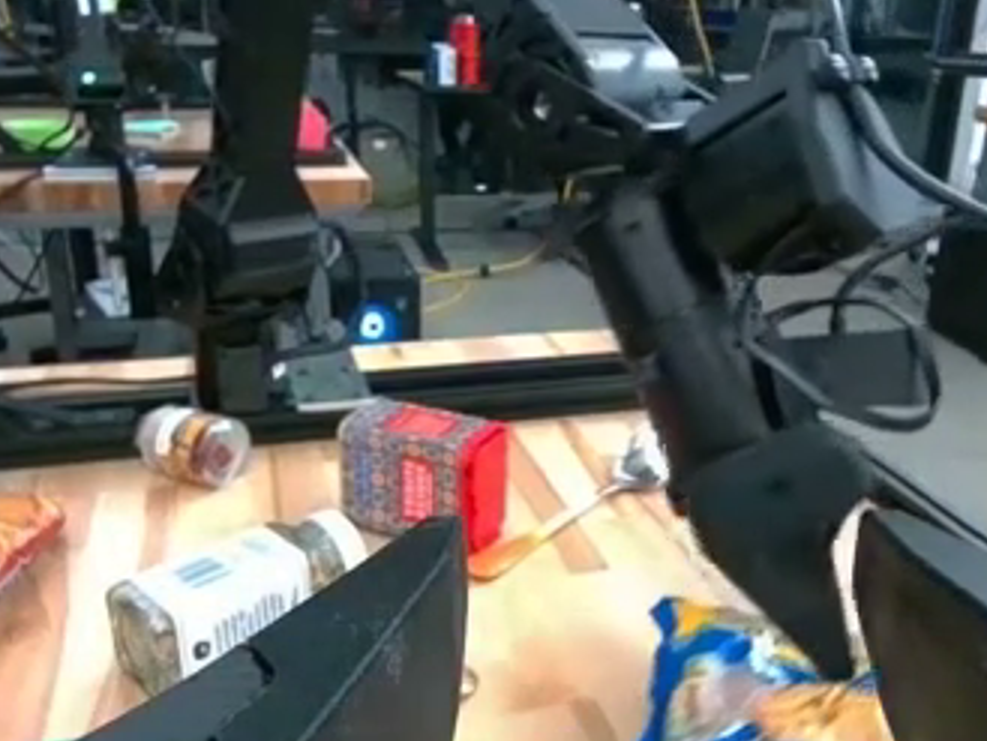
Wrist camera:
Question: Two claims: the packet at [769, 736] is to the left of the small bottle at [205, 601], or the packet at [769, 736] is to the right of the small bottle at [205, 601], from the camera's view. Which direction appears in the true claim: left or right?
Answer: Right.

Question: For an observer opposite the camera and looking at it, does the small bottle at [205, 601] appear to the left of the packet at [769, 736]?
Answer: No.

